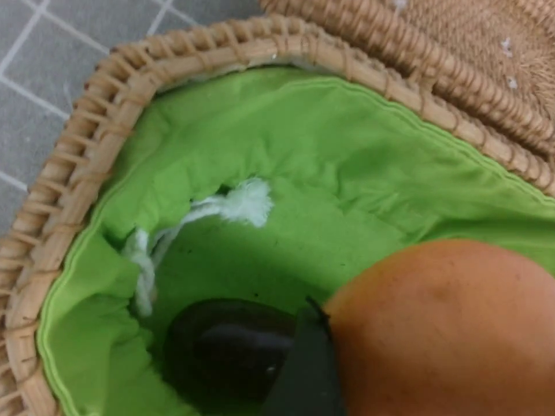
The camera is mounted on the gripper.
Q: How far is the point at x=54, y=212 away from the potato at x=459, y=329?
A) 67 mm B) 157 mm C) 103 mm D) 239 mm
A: C
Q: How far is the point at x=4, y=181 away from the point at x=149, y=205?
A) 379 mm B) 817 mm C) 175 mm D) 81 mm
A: D
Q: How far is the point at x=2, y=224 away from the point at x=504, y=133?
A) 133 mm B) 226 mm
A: B
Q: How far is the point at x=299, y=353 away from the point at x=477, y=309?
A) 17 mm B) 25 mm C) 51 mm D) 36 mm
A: D
